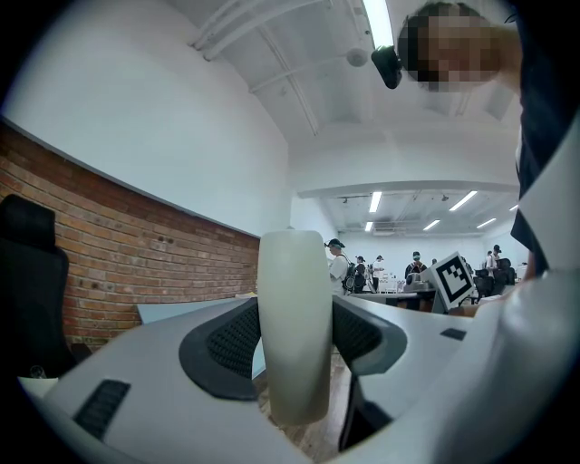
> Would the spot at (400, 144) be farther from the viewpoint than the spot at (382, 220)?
no
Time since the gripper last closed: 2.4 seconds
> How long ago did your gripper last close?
My gripper last closed 2.4 seconds ago.
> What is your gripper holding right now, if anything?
A pale, smooth, rounded cylindrical object.
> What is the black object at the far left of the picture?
A black office chair.
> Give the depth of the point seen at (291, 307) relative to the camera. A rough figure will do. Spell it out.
seven centimetres
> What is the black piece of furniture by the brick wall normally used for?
It is normally used for sitting on.
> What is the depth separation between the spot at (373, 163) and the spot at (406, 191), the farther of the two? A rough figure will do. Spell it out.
one hundred sixty-two centimetres
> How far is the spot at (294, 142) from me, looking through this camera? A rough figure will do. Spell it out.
two hundred ten centimetres
